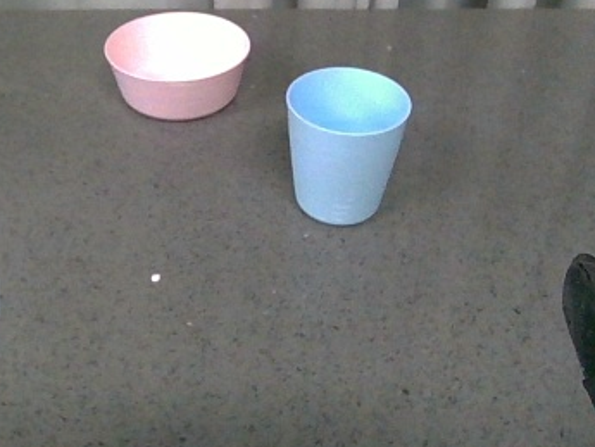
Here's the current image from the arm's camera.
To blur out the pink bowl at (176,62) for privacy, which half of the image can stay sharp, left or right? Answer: Right
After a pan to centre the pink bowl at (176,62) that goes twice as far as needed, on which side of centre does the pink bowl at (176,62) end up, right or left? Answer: Right
